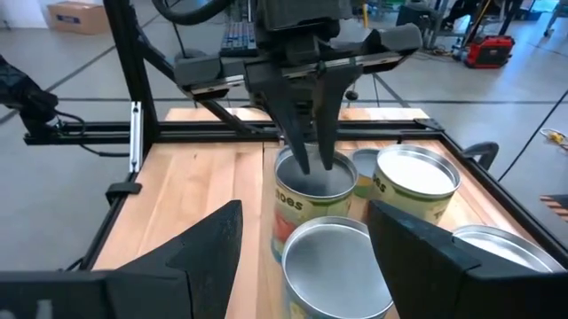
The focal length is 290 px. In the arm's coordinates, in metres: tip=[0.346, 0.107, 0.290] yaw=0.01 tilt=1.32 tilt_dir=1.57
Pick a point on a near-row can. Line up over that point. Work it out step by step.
Near-row can: pixel (337, 181)
Spot straight below the gripper: (298, 301)
Gap right in the image ≈ 0.036 m
Gap up in the image ≈ 0.102 m
Image right, in the arm's axes = (cos(yaw), sin(yaw)) = (cos(0.01), sin(0.01)) = (1.000, 0.010)
Image up, in the arm's axes = (-sin(yaw), cos(yaw)) = (-0.010, 1.000)
Move = gap right · image right + gap up · image up = 0.036 · (1.000, 0.010) + 0.102 · (-0.010, 1.000) = (0.035, 0.102) m
Target = tip + move = (0.346, 0.107) + (0.035, 0.102) = (0.381, 0.209) m
Distance to move = √(0.035² + 0.102²) = 0.108 m
Lined up before the move (within 0.02 m)? 0.108 ≥ 0.02, so no
